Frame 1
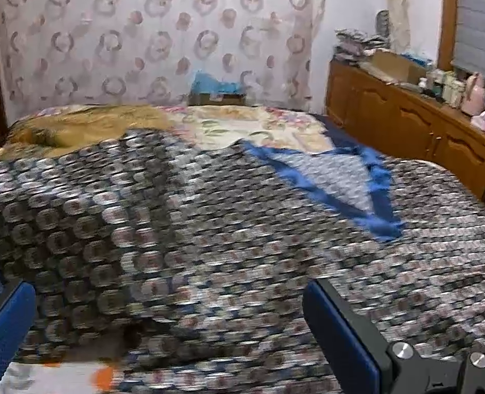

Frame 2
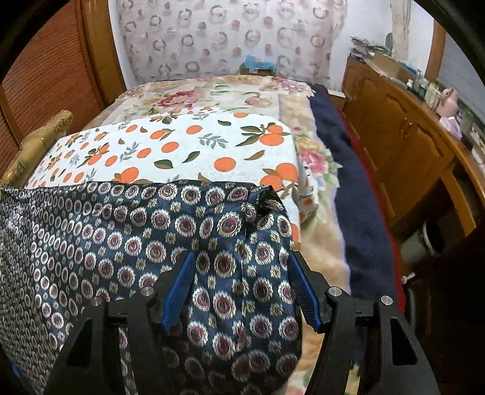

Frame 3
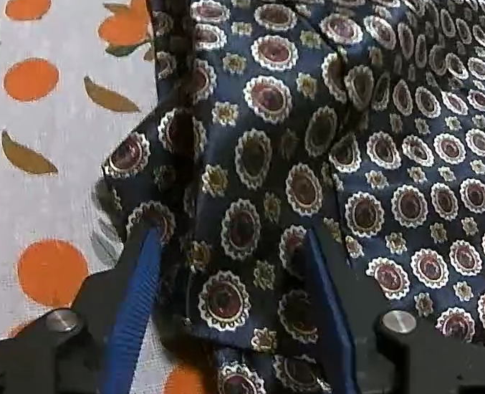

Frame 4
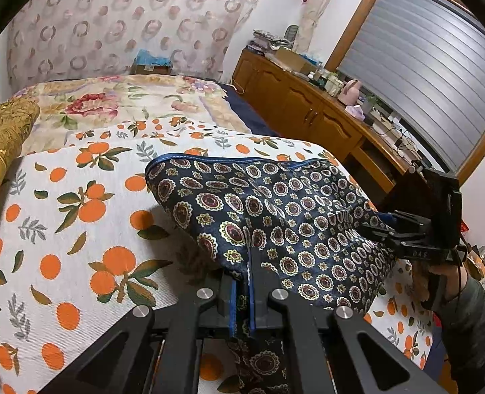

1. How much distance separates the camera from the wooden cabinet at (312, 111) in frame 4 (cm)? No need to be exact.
Roughly 134 centimeters
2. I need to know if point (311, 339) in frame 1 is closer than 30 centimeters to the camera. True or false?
True
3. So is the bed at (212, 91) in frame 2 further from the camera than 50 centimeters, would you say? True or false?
True
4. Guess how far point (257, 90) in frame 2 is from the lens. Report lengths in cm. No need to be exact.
Roughly 92 centimeters
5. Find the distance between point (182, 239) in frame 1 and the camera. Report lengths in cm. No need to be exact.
Roughly 26 centimeters
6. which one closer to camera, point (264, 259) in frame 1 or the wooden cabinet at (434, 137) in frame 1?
Point (264, 259) in frame 1
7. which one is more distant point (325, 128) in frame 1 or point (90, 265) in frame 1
Point (325, 128) in frame 1
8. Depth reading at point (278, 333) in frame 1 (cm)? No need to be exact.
Roughly 21 centimeters
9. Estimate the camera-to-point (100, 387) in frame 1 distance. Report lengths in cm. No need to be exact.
Roughly 15 centimeters
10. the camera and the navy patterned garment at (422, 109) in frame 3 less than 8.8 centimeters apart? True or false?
False
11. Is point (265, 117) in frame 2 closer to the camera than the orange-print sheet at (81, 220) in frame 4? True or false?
False
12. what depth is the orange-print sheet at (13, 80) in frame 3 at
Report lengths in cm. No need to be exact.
Roughly 14 centimeters
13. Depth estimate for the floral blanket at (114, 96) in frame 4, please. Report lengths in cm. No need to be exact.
Roughly 75 centimeters
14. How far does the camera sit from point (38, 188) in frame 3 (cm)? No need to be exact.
Roughly 13 centimeters
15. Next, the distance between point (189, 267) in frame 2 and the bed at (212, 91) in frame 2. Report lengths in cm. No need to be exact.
Roughly 109 centimeters
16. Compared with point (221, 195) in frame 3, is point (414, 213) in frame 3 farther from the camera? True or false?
True
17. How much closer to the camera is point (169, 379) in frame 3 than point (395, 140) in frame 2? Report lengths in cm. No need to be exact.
74 centimeters
